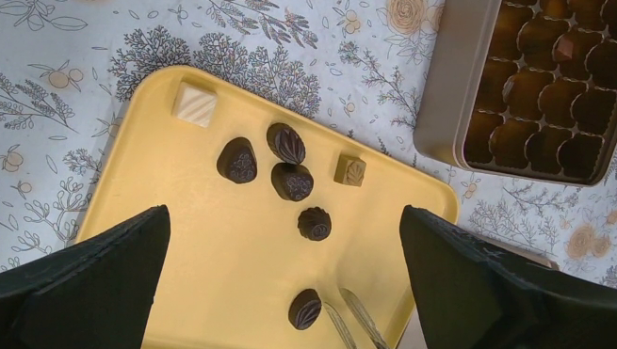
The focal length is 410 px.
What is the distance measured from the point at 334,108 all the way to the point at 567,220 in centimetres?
33.2

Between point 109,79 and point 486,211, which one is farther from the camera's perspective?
point 486,211

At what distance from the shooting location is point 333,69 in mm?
323

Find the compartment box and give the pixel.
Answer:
(542,58)

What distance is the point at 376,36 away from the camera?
33.0cm

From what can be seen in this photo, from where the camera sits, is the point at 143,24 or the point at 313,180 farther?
the point at 313,180

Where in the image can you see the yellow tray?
(173, 245)

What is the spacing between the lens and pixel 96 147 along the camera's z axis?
27.3 cm

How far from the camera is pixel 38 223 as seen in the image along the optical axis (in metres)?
0.271

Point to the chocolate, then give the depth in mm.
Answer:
(292,181), 315 mm

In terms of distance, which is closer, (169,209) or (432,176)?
(169,209)

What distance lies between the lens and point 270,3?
292 millimetres

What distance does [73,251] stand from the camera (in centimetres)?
9.5

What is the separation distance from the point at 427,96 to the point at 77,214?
0.965 ft

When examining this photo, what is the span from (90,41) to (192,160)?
0.103 m

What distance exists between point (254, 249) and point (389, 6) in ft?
0.748

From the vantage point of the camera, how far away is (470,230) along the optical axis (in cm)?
42.3

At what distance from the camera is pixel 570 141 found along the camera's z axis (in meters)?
0.379

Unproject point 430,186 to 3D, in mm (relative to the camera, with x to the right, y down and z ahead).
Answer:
(114, 11, 385)

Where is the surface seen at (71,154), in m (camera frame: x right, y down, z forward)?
(-0.162, -0.014, 0.268)
